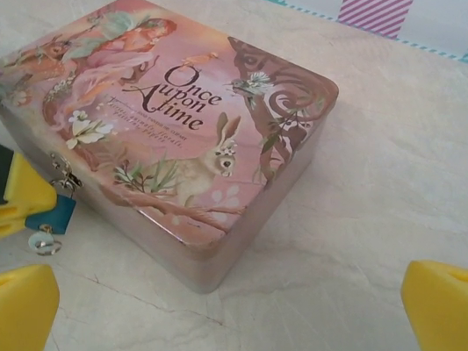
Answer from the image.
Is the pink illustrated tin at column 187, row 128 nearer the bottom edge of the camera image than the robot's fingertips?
no
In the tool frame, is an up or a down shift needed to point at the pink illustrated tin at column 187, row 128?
down
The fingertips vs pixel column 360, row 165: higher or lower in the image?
lower
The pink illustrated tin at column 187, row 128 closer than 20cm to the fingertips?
yes
